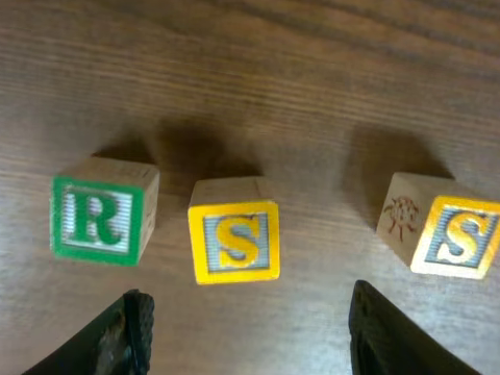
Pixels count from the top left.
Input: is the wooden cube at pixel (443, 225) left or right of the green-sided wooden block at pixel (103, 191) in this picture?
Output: right
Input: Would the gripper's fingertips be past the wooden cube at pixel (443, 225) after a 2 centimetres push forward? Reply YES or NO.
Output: NO
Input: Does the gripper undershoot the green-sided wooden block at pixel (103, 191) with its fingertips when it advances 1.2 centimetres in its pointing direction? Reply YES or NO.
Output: YES
